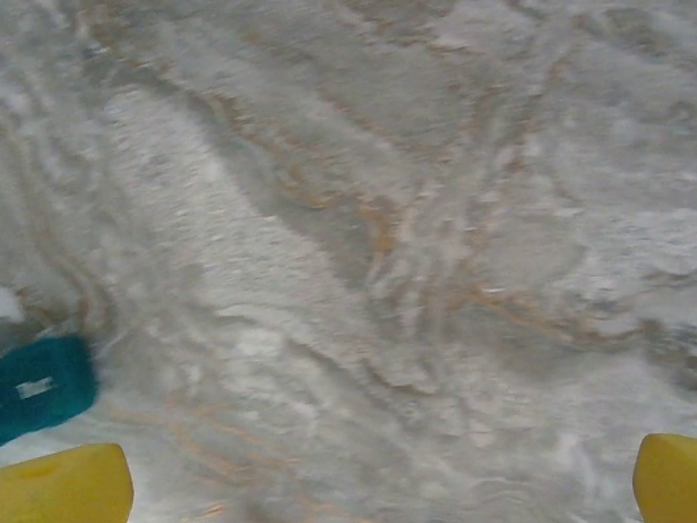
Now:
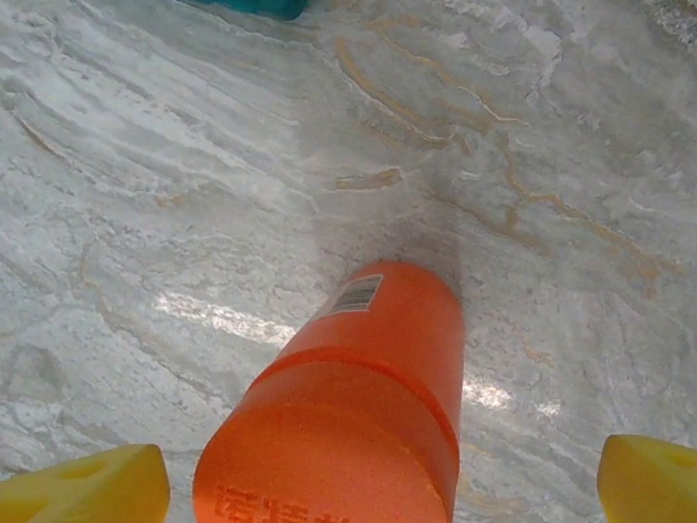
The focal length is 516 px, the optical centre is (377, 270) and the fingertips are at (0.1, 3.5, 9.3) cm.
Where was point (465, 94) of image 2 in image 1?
[263, 447]
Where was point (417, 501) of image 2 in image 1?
out of view
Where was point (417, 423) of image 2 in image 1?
out of view
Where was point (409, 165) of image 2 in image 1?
[231, 498]
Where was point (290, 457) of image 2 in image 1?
out of view
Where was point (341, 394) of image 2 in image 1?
out of view
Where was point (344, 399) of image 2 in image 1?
out of view
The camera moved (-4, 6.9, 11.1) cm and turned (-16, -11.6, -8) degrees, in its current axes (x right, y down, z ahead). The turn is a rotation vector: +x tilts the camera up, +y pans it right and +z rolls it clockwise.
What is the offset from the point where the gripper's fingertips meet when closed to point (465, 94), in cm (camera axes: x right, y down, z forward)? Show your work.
Match in image 1: (263, 447)
Lens distortion: small
Without the rotation = (263, 447) rotated by (16, 11.6, 8) degrees = (361, 285)
Parallax in y = 285 − 94 = 191 px
Pixels from centre = 285 − 270 = 15 px
Depth = (focal length × move down − pixels from centre × move ahead) ÷ parallax = (516 × 6.9 − 15 × 11.1) ÷ 191 = (3560.4 − 166.5) ÷ 191 = 3393.9 ÷ 191 = 17.8 cm
Right of the camera = (x − centre x) × depth ÷ focal length = (465 − 377) × 17.8 ÷ 516 = 3.0 cm
Down from the camera = (y − centre y) × depth ÷ focal length = (94 − 270) × 17.8 ÷ 516 = -6.1 cm
From the fingertips = (right, down, depth) − fingertips = (3.0, -6.1, 17.8) − (0.1, 3.5, 9.3) = (2.9, -9.6, 8.5) cm
Would closing now pinch that exact spot? no
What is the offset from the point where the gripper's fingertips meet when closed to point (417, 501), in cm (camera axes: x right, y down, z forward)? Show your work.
Match in image 1: out of view, so can't triangulate
Depth ≈ 9.0 cm
Right of the camera = (x − centre x) × depth ÷ focal length = (417 − 377) × 9.0 ÷ 516 = 0.7 cm
Down from the camera = (y − centre y) × depth ÷ focal length = (501 − 270) × 9.0 ÷ 516 = 4.0 cm
From the fingertips = (right, down, depth) − fingertips = (0.7, 4.0, 9.0) − (0.1, 3.5, 9.3) = (0.6, 0.5, -0.3) cm
Would closing now pinch that exact spot? yes
